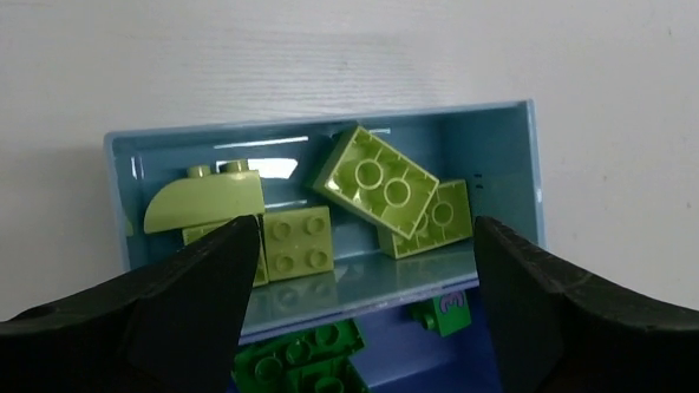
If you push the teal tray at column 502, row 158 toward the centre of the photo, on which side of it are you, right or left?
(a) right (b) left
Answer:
(a)
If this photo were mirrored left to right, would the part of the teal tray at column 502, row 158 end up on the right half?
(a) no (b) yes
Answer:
(a)
